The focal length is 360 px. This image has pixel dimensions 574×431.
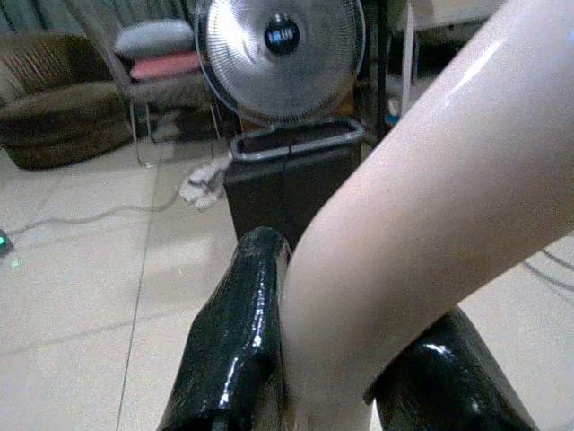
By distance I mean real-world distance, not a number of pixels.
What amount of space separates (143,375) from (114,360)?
95 mm

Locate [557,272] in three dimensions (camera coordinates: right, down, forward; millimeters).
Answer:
(685, 156, 919)

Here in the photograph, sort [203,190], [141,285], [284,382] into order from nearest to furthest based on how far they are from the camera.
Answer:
[284,382]
[141,285]
[203,190]

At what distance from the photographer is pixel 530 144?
6.4 cm

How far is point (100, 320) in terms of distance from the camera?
0.950 meters

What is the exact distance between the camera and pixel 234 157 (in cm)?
101.2

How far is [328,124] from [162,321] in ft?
2.403

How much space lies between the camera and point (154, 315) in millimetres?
944

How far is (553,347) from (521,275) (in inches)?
8.14

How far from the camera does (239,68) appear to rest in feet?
2.993

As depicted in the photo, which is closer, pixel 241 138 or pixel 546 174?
pixel 546 174

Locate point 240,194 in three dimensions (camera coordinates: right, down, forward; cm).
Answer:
(-12.0, -4.3, 94.2)

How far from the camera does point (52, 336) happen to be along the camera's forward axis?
3.024ft

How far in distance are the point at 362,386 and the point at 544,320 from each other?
0.961 m

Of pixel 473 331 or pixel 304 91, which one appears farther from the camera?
pixel 304 91

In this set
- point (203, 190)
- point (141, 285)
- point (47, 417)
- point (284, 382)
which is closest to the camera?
point (284, 382)

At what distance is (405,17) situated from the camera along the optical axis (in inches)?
45.68

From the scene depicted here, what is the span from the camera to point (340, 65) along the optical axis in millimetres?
937

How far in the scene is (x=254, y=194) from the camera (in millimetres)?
952

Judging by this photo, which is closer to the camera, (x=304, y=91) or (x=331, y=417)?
(x=331, y=417)

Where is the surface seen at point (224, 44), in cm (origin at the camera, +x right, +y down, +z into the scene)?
(-15.5, -41.2, 89.9)
